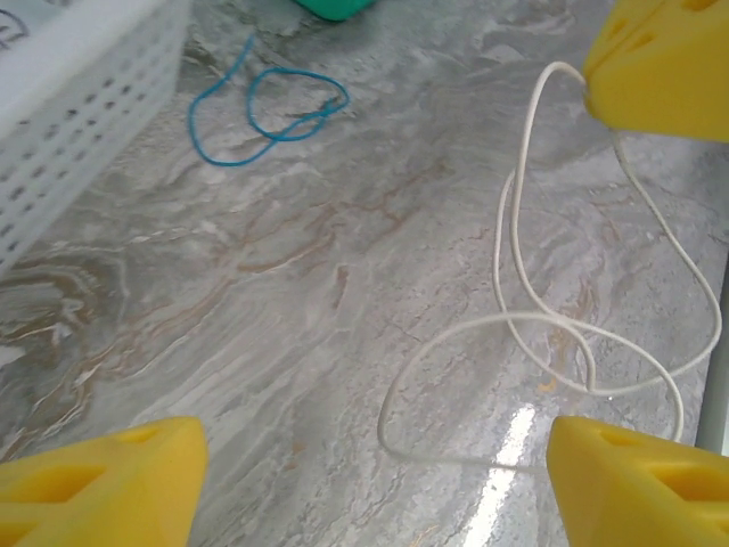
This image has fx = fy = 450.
| the worktop near x=286, y=295 distance to camera | 21.4 cm |
| line length the worktop near x=286, y=295 to the spot at pixel x=273, y=288 | 0.7 cm |
| the spot at pixel x=273, y=288 depth (from camera) | 21.5 cm |
| depth gap the spot at pixel x=242, y=18 vs the spot at pixel x=132, y=500 | 22.4 cm |
| the spot at pixel x=250, y=65 depth from viewpoint | 27.6 cm |
